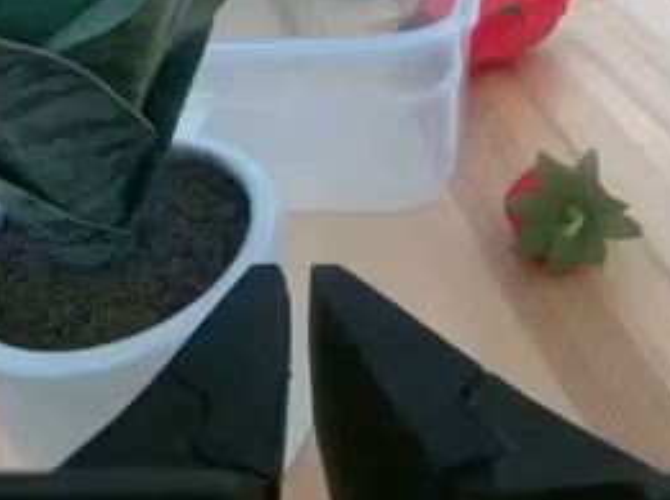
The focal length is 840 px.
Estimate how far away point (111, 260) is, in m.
0.226
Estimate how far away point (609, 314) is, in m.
0.260
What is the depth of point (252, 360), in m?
0.077
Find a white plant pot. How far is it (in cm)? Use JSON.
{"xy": [55, 391], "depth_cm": 19.3}
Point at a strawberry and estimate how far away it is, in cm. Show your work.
Location: (568, 216)
Opposite edges: (532, 167), (591, 263)
Size in the image = √((591 - 532)² + (263 - 167)²) = 113 px
Actual size ≈ 3.7 cm
Distance = focal length · actual size / size in the image = 840 · 3.7 / 113 = 27.5 cm
